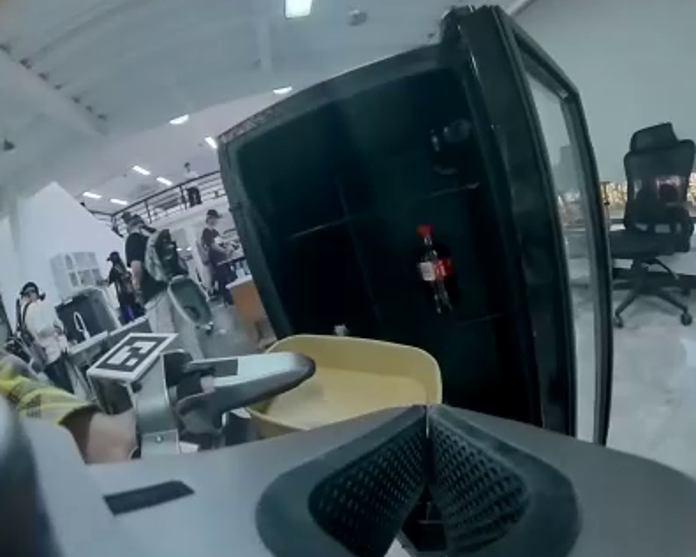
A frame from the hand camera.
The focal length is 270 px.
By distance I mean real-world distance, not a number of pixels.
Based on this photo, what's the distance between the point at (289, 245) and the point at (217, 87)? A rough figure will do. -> roughly 299 cm
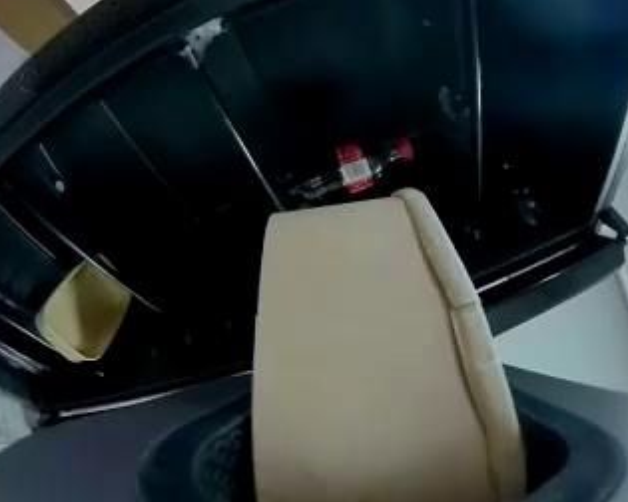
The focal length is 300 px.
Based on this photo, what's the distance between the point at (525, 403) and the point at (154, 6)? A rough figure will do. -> roughly 22 cm
